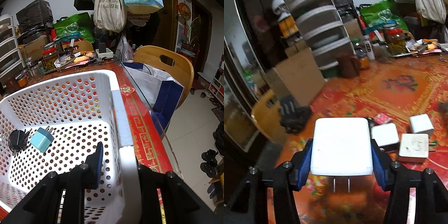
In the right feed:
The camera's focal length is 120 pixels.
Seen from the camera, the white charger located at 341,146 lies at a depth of 9.9 centimeters.
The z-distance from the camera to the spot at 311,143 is 10.6 centimeters.
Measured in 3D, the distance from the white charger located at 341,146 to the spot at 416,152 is 13.7 centimeters.
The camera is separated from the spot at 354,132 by 10.7 centimeters.
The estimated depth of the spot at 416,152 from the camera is 14.9 centimeters.
